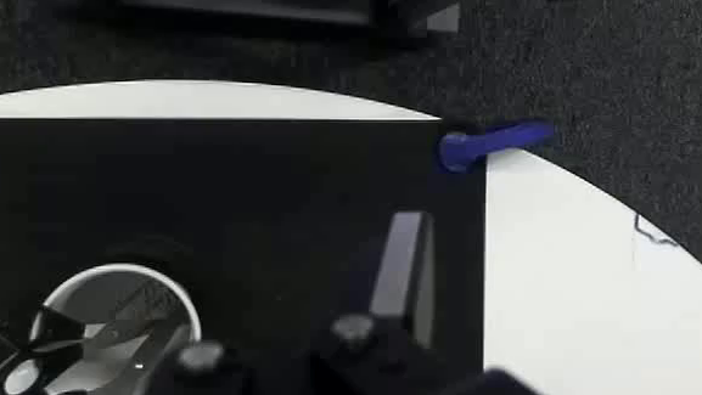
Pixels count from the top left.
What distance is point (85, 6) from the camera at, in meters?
About 1.266 meters.

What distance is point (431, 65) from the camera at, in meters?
About 1.332 meters.

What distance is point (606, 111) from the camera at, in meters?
About 1.368 meters.

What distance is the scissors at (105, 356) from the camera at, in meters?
About 0.526 meters.

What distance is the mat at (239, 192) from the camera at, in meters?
About 0.595 meters.

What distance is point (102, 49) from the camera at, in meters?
About 1.282 meters.

